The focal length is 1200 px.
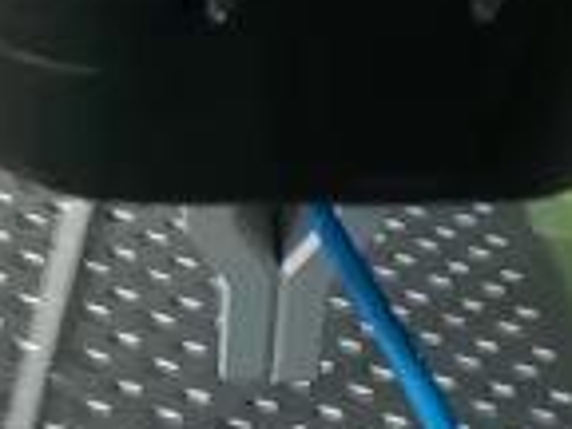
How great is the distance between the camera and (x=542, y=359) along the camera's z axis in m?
0.402

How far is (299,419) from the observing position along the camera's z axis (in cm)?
34.1

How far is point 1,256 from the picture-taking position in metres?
0.358

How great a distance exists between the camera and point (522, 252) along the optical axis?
44.8 cm

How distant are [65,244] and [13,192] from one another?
160 mm

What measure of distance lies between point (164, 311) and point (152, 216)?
48mm

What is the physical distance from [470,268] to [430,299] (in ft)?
0.094

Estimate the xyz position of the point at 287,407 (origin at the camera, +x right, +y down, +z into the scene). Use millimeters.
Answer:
(1, 55, 343)

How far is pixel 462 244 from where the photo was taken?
439 millimetres

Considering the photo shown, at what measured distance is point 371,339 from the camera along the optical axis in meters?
0.380

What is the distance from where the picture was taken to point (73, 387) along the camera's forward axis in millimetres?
324

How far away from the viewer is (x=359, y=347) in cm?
37.6

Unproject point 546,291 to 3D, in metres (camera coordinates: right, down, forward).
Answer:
(0.090, 0.027, 0.431)

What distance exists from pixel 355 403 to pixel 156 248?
0.082m
